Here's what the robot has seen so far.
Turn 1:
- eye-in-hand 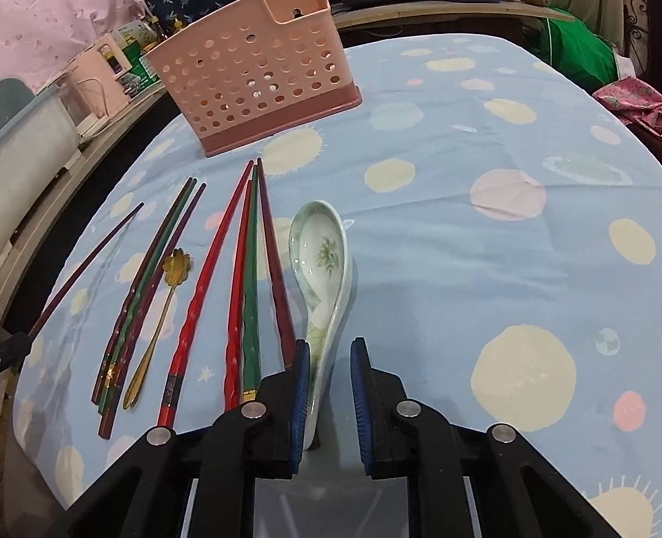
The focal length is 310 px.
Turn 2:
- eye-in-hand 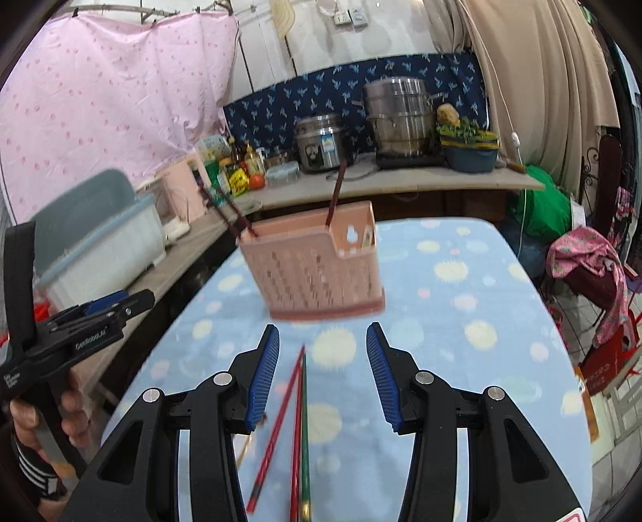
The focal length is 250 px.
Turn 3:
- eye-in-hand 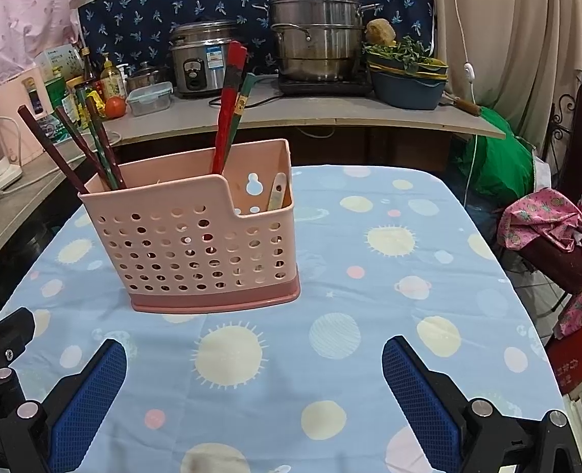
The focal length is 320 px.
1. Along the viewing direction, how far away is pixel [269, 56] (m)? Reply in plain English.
The distance between the lens and pixel [269, 56] is 1.142 m.
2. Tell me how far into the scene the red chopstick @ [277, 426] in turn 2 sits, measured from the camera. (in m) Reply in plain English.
In camera coordinates, the red chopstick @ [277, 426] in turn 2 has a depth of 0.241 m.
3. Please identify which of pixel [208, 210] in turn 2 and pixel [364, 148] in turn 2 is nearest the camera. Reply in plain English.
In the depth comparison of pixel [208, 210] in turn 2 and pixel [364, 148] in turn 2, the closer one is pixel [208, 210] in turn 2.
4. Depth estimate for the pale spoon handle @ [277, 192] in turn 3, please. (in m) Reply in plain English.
The depth of the pale spoon handle @ [277, 192] in turn 3 is 0.298 m.
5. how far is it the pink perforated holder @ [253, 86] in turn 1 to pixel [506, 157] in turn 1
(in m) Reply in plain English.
The Euclidean distance from the pink perforated holder @ [253, 86] in turn 1 to pixel [506, 157] in turn 1 measures 0.232 m.
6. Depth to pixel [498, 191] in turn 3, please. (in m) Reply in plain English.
Pixel [498, 191] in turn 3 appears at a camera distance of 0.869 m.
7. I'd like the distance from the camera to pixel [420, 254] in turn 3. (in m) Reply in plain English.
Looking through the camera, pixel [420, 254] in turn 3 is about 0.360 m away.
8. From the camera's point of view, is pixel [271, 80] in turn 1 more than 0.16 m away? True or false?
true
